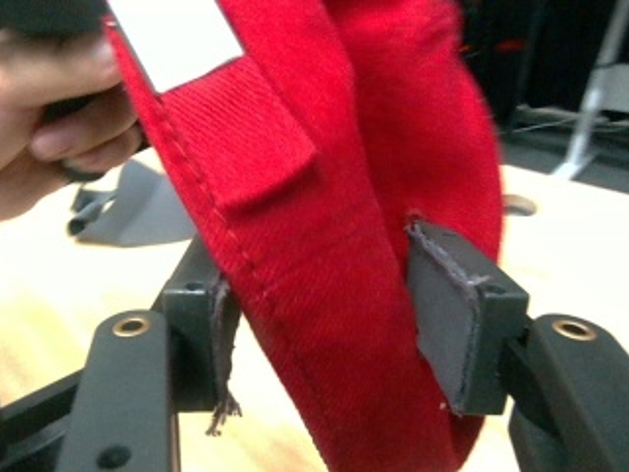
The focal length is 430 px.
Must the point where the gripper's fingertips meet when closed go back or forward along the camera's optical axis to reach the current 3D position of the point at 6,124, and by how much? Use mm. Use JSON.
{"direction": "forward", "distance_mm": 39}

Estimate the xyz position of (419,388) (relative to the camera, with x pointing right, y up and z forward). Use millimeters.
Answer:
(24, -35, 100)

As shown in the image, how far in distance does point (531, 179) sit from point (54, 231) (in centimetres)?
61.6

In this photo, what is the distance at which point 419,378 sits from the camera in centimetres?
9.9

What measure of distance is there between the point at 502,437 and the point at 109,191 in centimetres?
55.7

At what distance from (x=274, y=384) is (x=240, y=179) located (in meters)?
0.279

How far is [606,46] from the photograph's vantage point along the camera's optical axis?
1433 millimetres

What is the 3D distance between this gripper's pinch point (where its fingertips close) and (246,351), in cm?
27.4

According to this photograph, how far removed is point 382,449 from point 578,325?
70 millimetres

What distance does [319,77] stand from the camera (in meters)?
0.100

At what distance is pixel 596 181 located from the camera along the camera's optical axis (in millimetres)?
1632

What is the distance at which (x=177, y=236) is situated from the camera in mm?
497

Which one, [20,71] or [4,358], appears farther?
[4,358]

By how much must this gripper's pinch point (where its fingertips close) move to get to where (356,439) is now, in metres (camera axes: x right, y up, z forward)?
(0.011, -0.048, 0.002)

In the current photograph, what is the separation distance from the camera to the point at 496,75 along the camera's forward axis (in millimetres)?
1899

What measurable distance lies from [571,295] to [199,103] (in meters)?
0.402

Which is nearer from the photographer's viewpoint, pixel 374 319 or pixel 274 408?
pixel 374 319

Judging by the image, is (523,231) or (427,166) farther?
(523,231)

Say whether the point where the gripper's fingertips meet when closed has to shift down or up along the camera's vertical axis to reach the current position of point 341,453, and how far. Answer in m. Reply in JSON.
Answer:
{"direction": "down", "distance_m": 0.050}

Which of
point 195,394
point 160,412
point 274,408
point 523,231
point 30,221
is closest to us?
point 160,412

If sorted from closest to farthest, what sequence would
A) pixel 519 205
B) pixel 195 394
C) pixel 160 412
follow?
pixel 160 412 < pixel 195 394 < pixel 519 205

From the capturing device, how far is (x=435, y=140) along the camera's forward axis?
0.107 metres

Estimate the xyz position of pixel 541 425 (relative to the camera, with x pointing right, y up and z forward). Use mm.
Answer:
(35, -29, 69)

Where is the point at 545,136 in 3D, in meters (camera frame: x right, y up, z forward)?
(1.001, 0.433, 1.932)

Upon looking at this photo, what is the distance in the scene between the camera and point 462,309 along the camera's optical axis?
0.259ft

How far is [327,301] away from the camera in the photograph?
103mm

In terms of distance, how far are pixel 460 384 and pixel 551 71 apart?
7.586 ft
